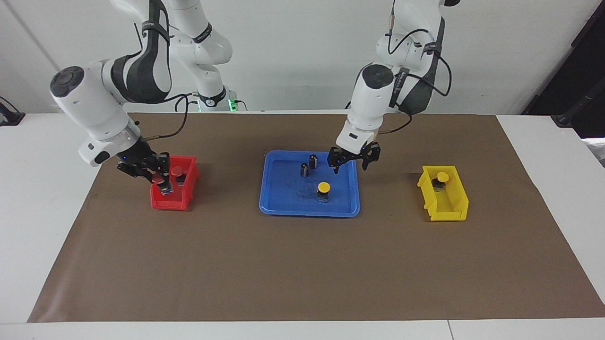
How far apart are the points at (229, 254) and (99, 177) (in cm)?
57.7
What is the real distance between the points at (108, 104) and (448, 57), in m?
1.825
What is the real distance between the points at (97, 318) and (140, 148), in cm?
48.3
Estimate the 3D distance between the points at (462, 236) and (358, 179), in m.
0.379
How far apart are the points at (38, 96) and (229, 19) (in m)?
1.387
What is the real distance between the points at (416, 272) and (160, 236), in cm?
79.5
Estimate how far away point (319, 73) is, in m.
1.825
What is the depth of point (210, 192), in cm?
101.5
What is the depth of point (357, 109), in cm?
66.8
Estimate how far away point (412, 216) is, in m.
0.967
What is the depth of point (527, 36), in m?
1.673
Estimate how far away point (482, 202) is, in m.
1.010
